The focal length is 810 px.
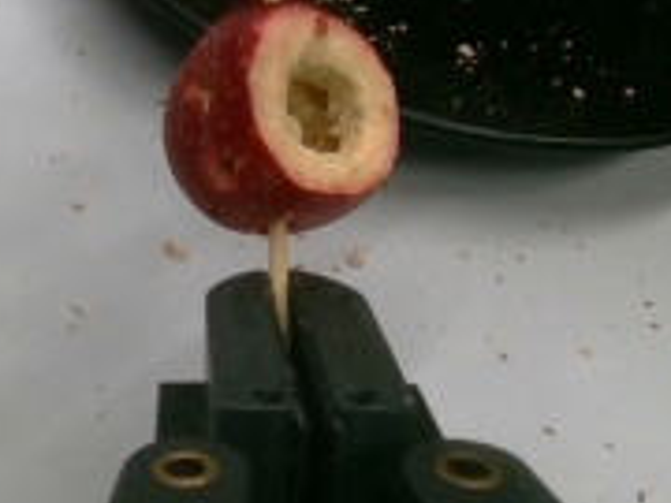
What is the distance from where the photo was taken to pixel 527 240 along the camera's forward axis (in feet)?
0.63

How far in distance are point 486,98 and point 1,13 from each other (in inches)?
4.69

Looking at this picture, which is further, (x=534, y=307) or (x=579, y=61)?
(x=579, y=61)

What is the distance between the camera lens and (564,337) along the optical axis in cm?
17.7

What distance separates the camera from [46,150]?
6.60 inches

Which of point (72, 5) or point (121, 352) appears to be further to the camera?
point (72, 5)

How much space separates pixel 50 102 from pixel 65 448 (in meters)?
0.09

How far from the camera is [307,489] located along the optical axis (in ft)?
0.26

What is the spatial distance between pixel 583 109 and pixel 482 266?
0.154 ft

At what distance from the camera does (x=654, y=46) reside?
0.781 feet

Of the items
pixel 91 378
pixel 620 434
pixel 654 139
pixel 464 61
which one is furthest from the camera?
pixel 464 61

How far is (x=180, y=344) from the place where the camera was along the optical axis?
0.15m

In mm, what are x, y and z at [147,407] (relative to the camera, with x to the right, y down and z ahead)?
(-33, 27, 136)

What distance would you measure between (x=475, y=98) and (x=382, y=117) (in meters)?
0.11

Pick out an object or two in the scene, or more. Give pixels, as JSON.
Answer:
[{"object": "thin wooden skewer", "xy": [281, 244]}]

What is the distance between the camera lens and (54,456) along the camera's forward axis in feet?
0.41

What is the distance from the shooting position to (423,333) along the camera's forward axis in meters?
0.17

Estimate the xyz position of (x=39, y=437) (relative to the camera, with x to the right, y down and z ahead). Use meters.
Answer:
(-0.049, 0.031, 0.126)
